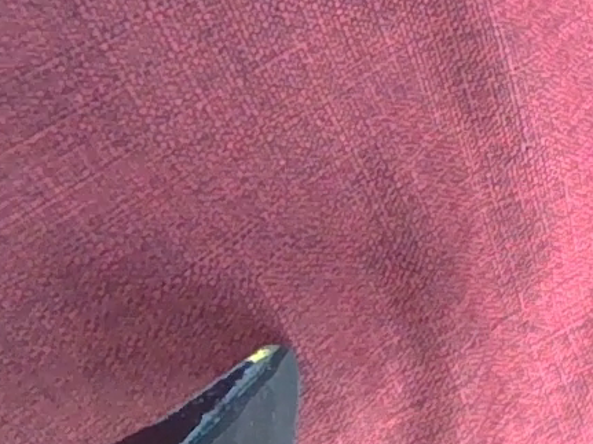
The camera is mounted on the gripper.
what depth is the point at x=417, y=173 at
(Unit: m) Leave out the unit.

0.157

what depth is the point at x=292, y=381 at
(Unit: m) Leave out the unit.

0.147

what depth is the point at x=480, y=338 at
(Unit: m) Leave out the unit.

0.171

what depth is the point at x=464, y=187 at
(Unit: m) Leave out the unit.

0.161

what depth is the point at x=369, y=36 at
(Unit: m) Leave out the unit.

0.147

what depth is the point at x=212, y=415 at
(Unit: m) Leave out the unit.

0.113

